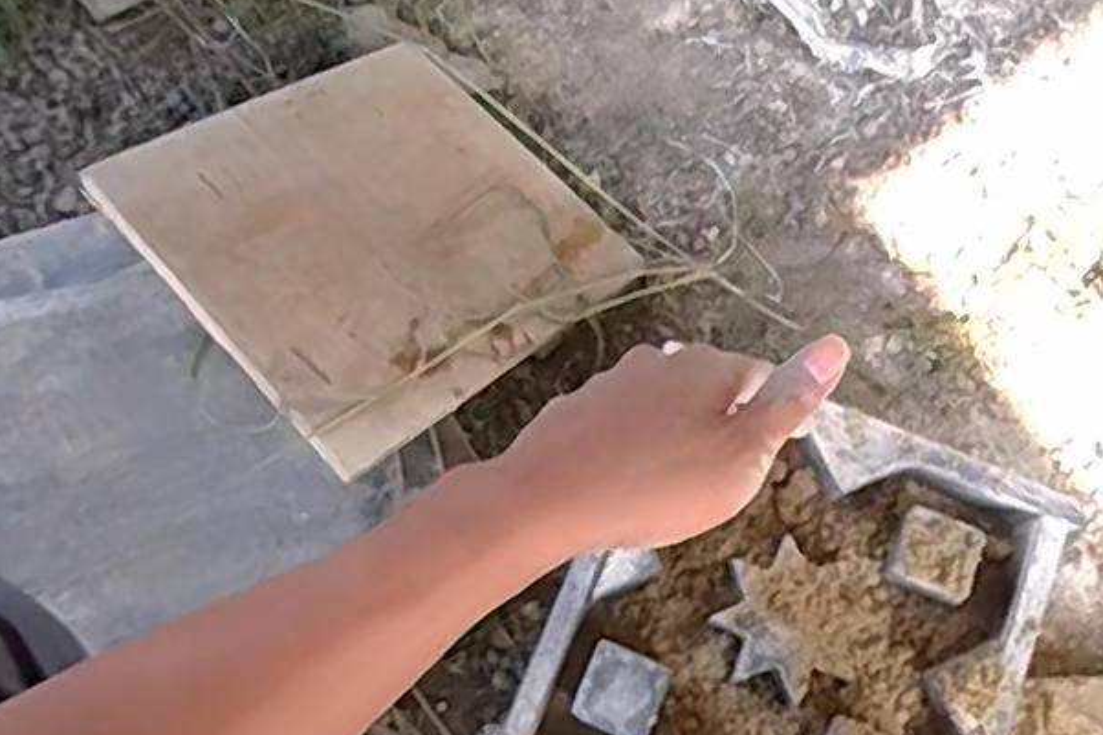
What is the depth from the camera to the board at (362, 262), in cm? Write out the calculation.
Opposite edges: (216, 113), (469, 401)
Physical span parallel to the image plane ≈ 24.0 cm
Span in the image = √((469 − 216)² + (401 − 113)²) = 383 px
Focal length ≈ 1070 px
Depth = focal length × physical span ÷ span in the image = 1070 × 24.0 ÷ 383 = 67.0 cm
